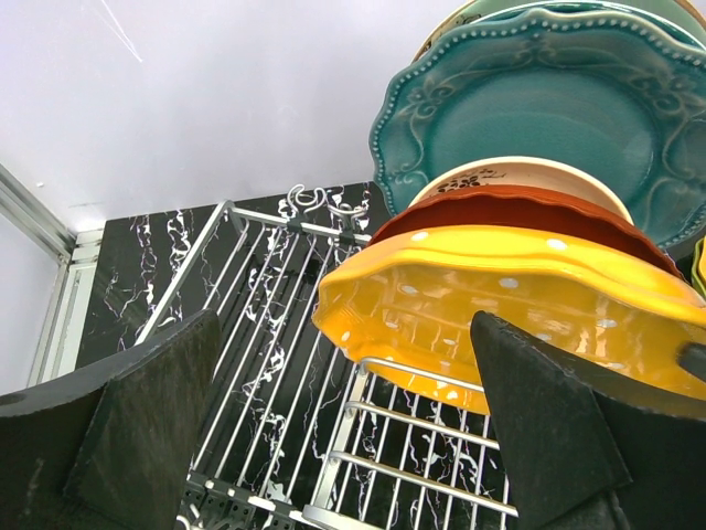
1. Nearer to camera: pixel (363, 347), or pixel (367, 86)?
pixel (363, 347)
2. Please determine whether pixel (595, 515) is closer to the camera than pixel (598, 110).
yes
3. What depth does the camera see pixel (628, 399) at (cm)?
7.4 centimetres
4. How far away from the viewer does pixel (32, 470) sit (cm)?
6.0 centimetres
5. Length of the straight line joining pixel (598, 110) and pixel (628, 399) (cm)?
20.8 centimetres
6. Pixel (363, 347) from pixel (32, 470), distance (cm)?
21.1 centimetres
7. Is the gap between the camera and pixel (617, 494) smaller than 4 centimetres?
no
